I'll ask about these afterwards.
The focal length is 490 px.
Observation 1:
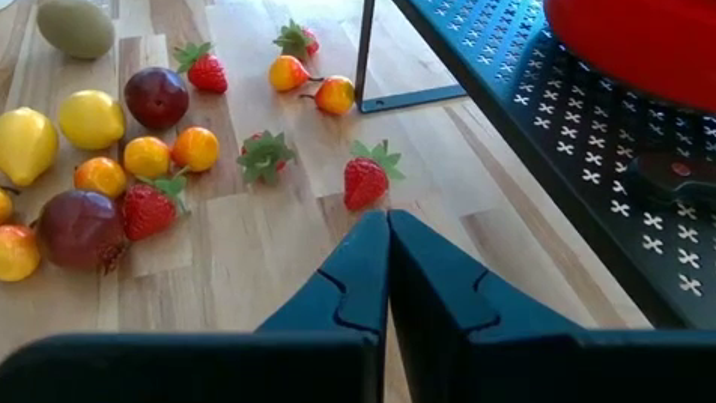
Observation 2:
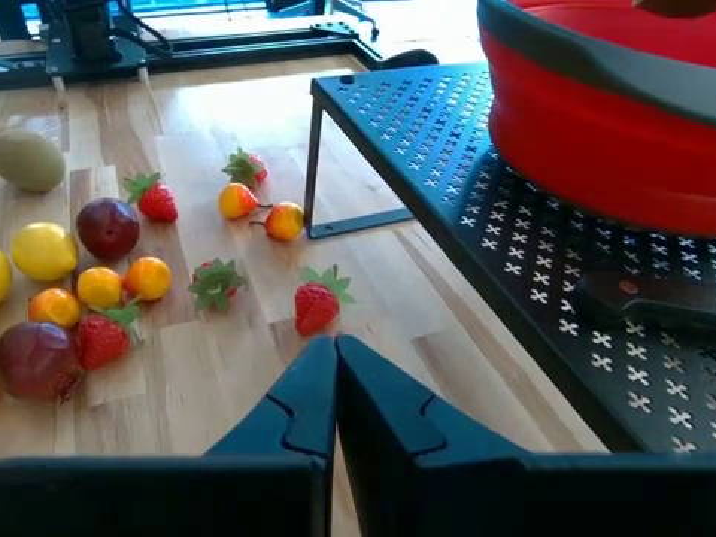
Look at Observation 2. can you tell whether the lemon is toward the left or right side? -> left
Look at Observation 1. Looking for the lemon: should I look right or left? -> left
